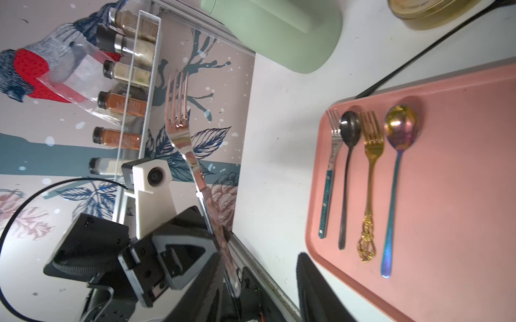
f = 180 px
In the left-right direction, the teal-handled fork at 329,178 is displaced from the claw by 12 cm right.
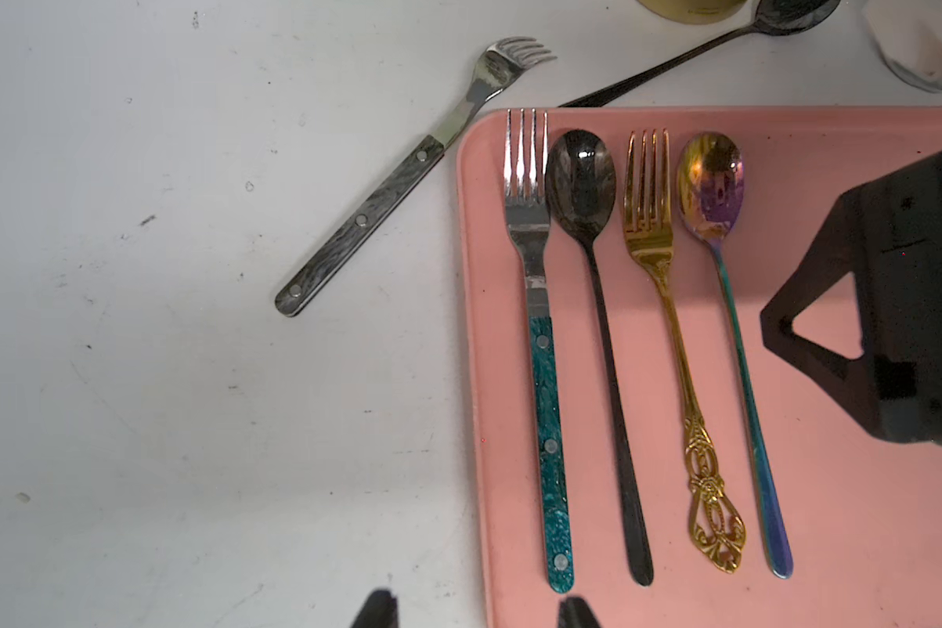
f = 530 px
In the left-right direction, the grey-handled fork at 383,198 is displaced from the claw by 5 cm left.
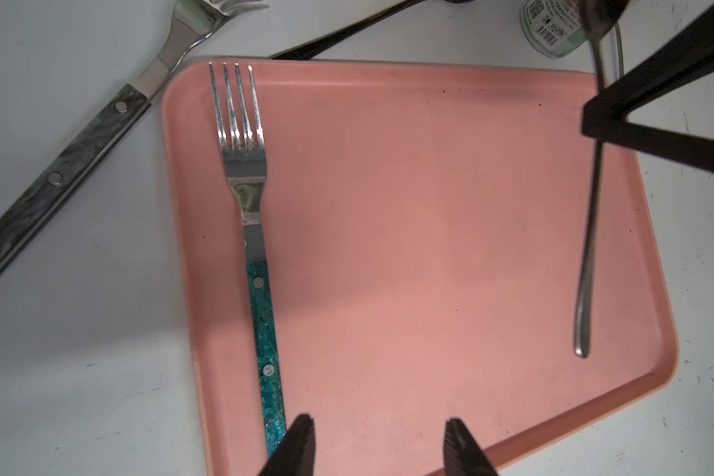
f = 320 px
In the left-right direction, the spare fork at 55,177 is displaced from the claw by 16 cm left.
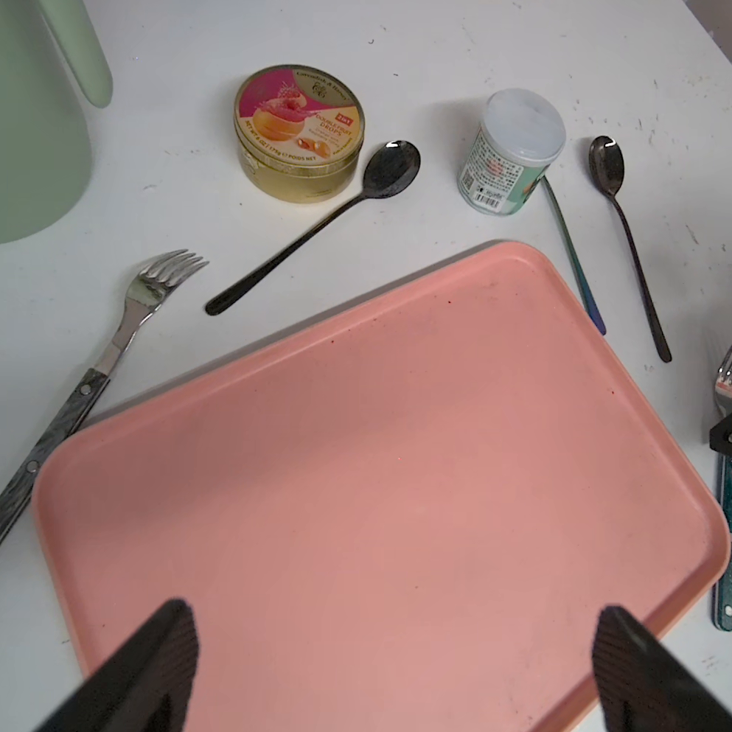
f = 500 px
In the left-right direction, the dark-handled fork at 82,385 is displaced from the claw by 19 cm left.
